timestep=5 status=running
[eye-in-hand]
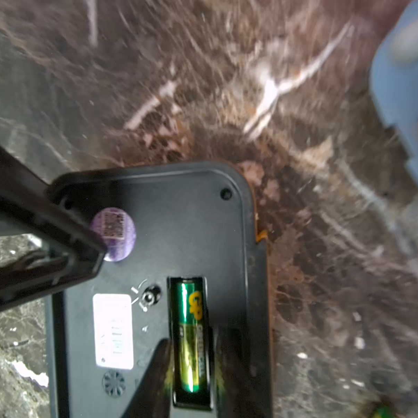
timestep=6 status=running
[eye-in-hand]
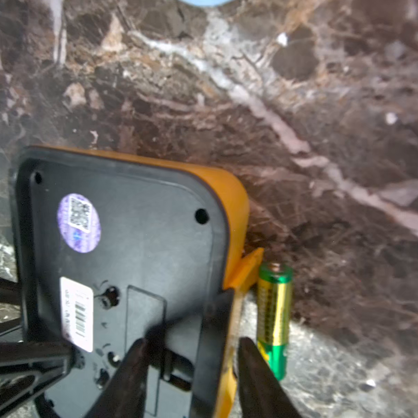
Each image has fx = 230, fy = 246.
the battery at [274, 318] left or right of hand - Right
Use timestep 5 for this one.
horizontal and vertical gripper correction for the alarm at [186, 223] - 0 cm to the left, 4 cm up
